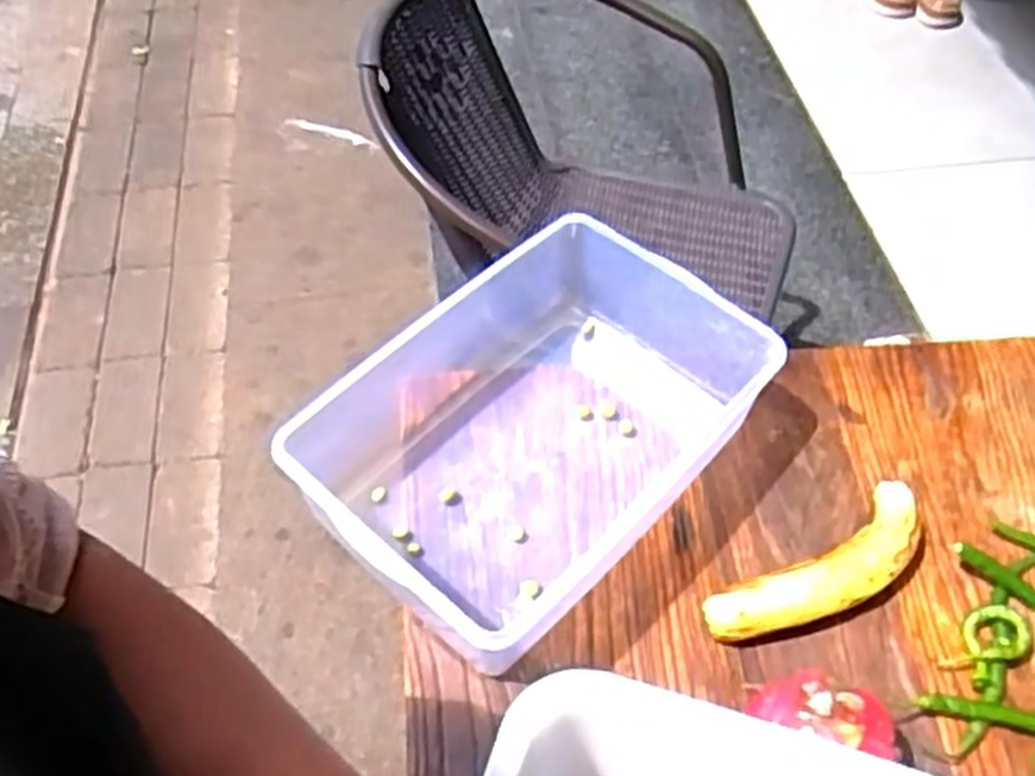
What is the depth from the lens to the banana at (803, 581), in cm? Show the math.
Edge pixels: (711, 637), (915, 499)
Real span across the line of sight ≈ 17.4 cm
Apparent span = √((915 − 711)² + (637 − 499)²) = 246 px
Focal length ≈ 950 px
Depth = focal length × real span ÷ apparent span = 950 × 17.4 ÷ 246 = 67.2 cm
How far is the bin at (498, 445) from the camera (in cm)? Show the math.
Edge pixels: (684, 268), (376, 579)
Real span across the line of sight ≈ 32.2 cm
Apparent span = √((684 − 376)² + (579 − 268)²) = 438 px
Depth = focal length × real span ÷ apparent span = 950 × 32.2 ÷ 438 = 69.8 cm
